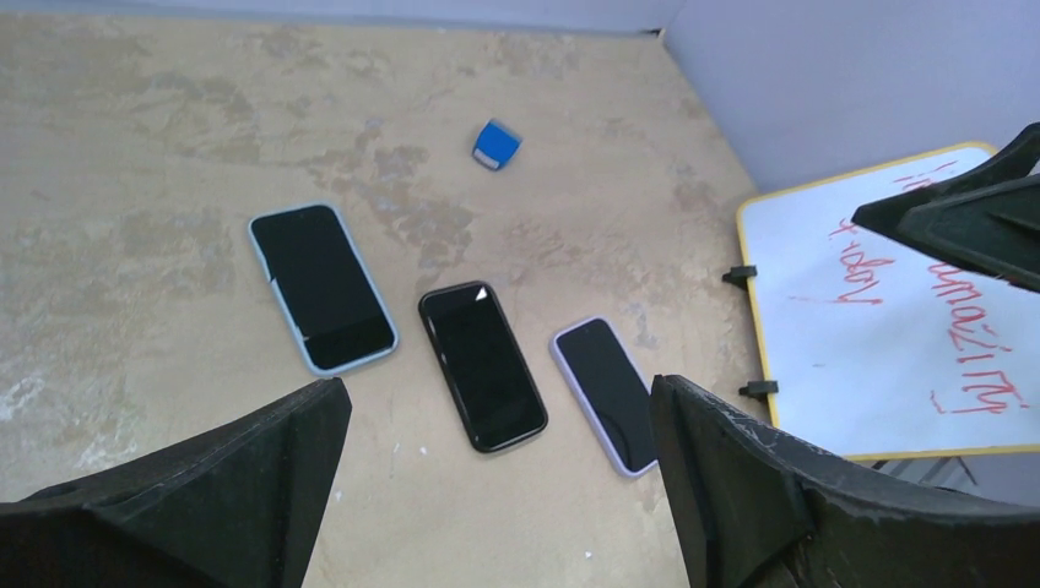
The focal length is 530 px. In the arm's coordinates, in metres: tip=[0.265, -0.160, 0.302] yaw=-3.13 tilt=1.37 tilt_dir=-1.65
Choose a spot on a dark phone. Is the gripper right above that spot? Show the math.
Dark phone: pixel (601, 374)
Spot straight below the gripper: (352, 517)
Gap right in the picture ≈ 0.214 m
Gap up in the picture ≈ 0.143 m
Picture right, in the arm's axes = (cos(yaw), sin(yaw)) = (cos(-3.13), sin(-3.13)) = (-1.000, -0.012)
Picture up, in the arm's axes = (-sin(yaw), cos(yaw)) = (0.012, -1.000)
Move = gap right × picture right + gap up × picture up = 0.214 × (-1.000, -0.012) + 0.143 × (0.012, -1.000) = (-0.212, -0.146) m
New position = tip + move = (0.265, -0.160) + (-0.212, -0.146) = (0.053, -0.306) m
Distance to move = √((-0.212)² + (-0.146)²) = 0.257 m
Lined up (within 0.02 m)? 0.257 ≥ 0.02, so no
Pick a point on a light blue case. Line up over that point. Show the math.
Light blue case: pixel (293, 330)
Spot straight below the gripper: (352, 517)
Gap right in the picture ≈ -0.067 m
Gap up in the picture ≈ 0.132 m
Picture right, in the arm's axes = (cos(yaw), sin(yaw)) = (cos(-3.13), sin(-3.13)) = (-1.000, -0.012)
Picture up, in the arm's axes = (-sin(yaw), cos(yaw)) = (0.012, -1.000)
Move = gap right × picture right + gap up × picture up = -0.067 × (-1.000, -0.012) + 0.132 × (0.012, -1.000) = (0.069, -0.131) m
New position = tip + move = (0.265, -0.160) + (0.069, -0.131) = (0.334, -0.291) m
Distance to move = √(0.069² + (-0.131)²) = 0.148 m
Lined up already (within 0.02 m)? 0.148 ≥ 0.02, so no
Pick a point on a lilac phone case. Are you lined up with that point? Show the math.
Lilac phone case: pixel (626, 472)
Spot straight below the gripper: (352, 517)
Gap right in the picture ≈ 0.235 m
Gap up in the picture ≈ 0.051 m
Picture right, in the arm's axes = (cos(yaw), sin(yaw)) = (cos(-3.13), sin(-3.13)) = (-1.000, -0.012)
Picture up, in the arm's axes = (-sin(yaw), cos(yaw)) = (0.012, -1.000)
Move = gap right × picture right + gap up × picture up = 0.235 × (-1.000, -0.012) + 0.051 × (0.012, -1.000) = (-0.234, -0.054) m
New position = tip + move = (0.265, -0.160) + (-0.234, -0.054) = (0.031, -0.214) m
Distance to move = √((-0.234)² + (-0.054)²) = 0.240 m
Lined up (within 0.02 m)? 0.240 ≥ 0.02, so no
